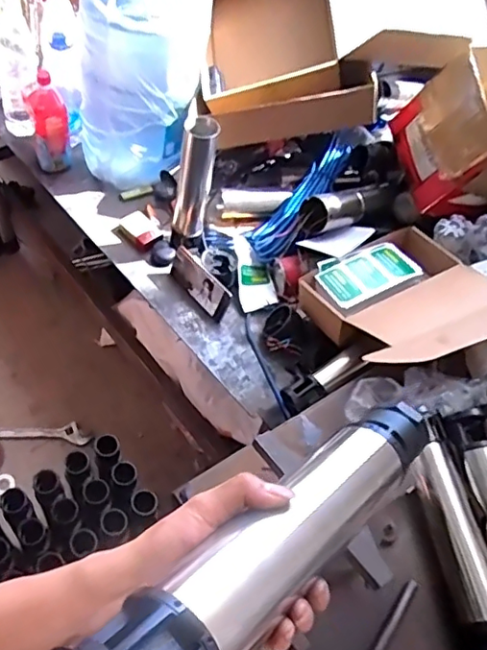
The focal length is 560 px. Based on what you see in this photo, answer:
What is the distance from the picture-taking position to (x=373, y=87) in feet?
3.836

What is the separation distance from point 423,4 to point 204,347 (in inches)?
36.91

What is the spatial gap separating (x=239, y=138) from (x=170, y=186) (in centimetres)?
21.0

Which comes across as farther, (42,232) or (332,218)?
(42,232)

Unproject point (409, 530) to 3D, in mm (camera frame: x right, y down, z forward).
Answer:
(222, 287, 794)

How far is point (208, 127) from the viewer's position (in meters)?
1.037

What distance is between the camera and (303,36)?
140.4 cm

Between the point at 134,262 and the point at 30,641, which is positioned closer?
the point at 30,641

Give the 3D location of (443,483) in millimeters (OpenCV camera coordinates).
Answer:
(270, 226, 816)

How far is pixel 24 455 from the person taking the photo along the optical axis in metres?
1.516

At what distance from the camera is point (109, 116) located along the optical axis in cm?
123.1

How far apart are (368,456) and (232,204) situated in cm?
87.6

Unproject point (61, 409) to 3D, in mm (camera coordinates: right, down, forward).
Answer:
(-548, 256, 1588)

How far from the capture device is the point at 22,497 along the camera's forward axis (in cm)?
108.6

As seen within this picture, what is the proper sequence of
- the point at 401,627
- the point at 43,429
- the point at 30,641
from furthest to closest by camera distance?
the point at 43,429, the point at 401,627, the point at 30,641

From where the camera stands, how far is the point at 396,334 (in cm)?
94.4

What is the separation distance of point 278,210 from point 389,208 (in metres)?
0.233

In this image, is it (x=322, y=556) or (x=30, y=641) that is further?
(x=322, y=556)

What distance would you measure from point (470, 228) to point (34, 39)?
113.3 centimetres

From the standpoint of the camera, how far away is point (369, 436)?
0.465m

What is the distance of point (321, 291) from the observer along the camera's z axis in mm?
1086

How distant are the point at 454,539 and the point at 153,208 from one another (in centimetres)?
91.5

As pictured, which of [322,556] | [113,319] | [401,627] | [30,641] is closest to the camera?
[30,641]
